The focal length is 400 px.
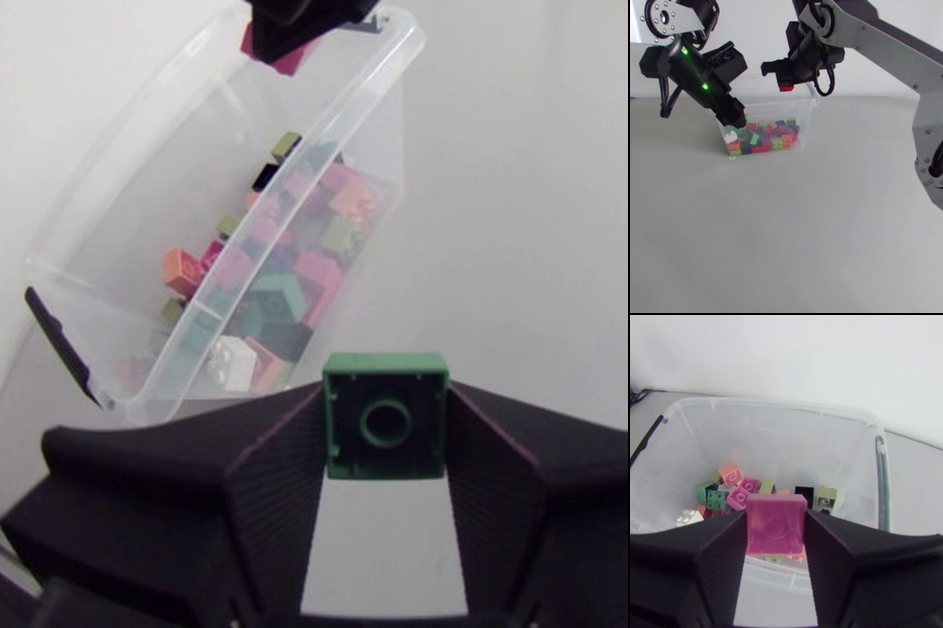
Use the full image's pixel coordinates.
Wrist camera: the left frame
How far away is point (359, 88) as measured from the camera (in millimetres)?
177

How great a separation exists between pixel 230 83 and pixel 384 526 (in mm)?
391

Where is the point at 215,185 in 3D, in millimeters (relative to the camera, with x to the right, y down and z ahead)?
(-96, -118, 353)

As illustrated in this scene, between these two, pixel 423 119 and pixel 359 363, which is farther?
pixel 423 119

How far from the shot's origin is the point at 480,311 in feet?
0.970

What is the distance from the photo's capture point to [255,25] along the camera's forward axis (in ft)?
0.377

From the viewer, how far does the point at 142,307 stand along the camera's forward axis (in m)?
0.335

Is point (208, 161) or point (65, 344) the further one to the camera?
point (208, 161)

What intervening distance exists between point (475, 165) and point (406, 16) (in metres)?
0.182

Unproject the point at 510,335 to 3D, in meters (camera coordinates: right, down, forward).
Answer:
(0.152, 0.019, 0.282)

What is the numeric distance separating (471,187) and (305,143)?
21.6cm

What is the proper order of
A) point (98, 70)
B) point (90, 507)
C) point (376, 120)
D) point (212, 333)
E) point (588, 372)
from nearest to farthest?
1. point (90, 507)
2. point (212, 333)
3. point (376, 120)
4. point (588, 372)
5. point (98, 70)

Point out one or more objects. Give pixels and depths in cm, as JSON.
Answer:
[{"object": "container", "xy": [202, 197], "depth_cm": 34.7}, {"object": "green brick", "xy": [386, 414], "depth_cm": 9.9}, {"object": "thin black strip", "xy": [60, 341], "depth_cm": 18.9}]

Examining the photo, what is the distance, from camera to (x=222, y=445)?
2.20 inches

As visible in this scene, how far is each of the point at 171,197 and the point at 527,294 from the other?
311 mm

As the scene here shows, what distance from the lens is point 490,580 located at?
0.056 metres

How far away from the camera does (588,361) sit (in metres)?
0.253

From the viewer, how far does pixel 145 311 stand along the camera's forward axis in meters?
0.339
